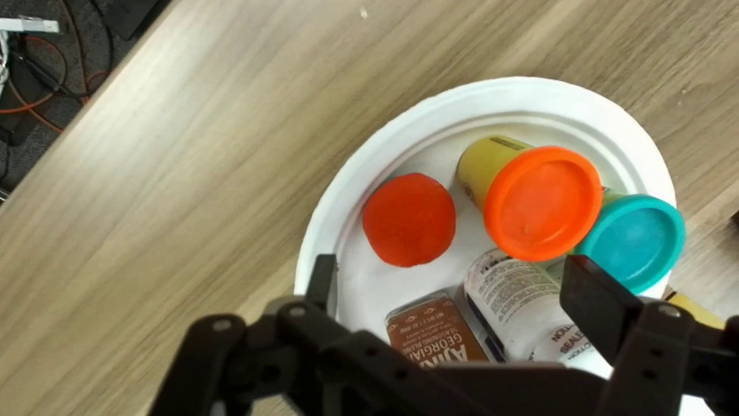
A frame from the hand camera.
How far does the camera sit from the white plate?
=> 24.1 centimetres.
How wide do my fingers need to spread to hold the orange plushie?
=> 4.6 centimetres.
